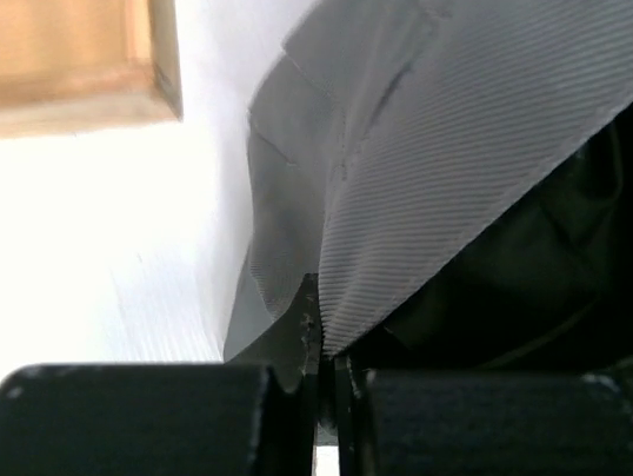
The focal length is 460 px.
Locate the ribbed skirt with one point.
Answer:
(472, 123)

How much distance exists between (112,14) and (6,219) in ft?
0.519

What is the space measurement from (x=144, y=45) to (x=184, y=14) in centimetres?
8.0

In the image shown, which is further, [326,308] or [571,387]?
[326,308]

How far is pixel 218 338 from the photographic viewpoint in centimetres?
29.7

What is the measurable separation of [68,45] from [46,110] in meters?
0.064

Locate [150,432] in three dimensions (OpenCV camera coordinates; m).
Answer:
(-0.011, 0.013, 0.032)

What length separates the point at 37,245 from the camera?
306 mm

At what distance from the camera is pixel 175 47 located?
1.033 ft

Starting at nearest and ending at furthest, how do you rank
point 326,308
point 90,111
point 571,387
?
point 571,387
point 326,308
point 90,111

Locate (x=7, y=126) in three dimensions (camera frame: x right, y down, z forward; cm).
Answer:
(-20.0, -7.2, 29.9)

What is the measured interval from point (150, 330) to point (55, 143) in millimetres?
143

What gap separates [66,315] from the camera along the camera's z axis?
0.300 metres

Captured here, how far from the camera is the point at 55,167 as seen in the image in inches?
12.29

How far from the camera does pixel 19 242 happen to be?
0.306 metres

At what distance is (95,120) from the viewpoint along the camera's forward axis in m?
0.305

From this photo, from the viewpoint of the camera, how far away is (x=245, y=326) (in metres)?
0.294

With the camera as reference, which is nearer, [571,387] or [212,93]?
[571,387]
